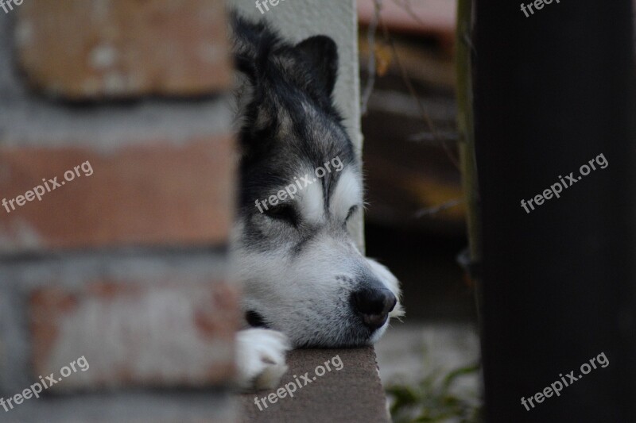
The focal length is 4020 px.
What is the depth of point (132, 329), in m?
2.488
